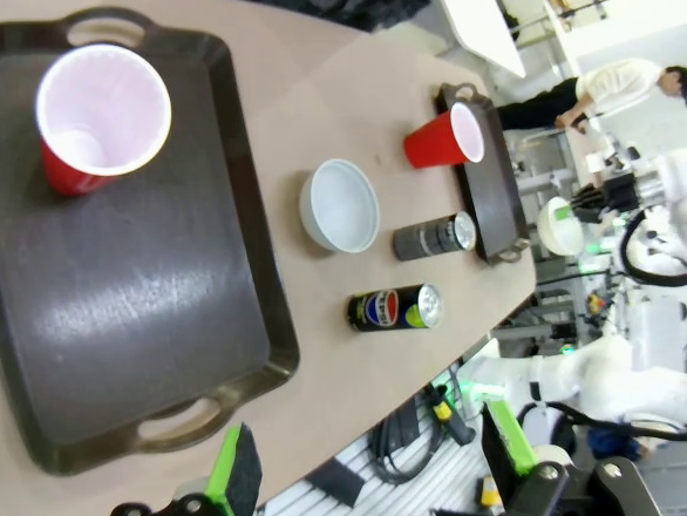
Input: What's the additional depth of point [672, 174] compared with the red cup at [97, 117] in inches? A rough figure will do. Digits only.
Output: 12
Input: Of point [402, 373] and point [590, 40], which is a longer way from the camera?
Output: point [590, 40]
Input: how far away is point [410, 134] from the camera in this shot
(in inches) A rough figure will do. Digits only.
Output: 28
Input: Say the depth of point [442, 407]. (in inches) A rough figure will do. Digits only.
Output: 33
